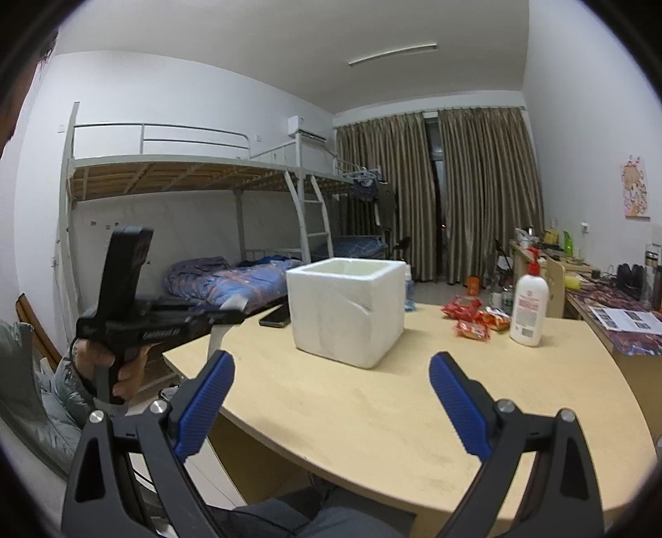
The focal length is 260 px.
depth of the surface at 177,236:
2.148 m
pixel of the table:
372,414
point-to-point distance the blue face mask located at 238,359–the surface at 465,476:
no blue face mask in view
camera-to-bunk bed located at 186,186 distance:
2.036 m
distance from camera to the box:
0.406 m
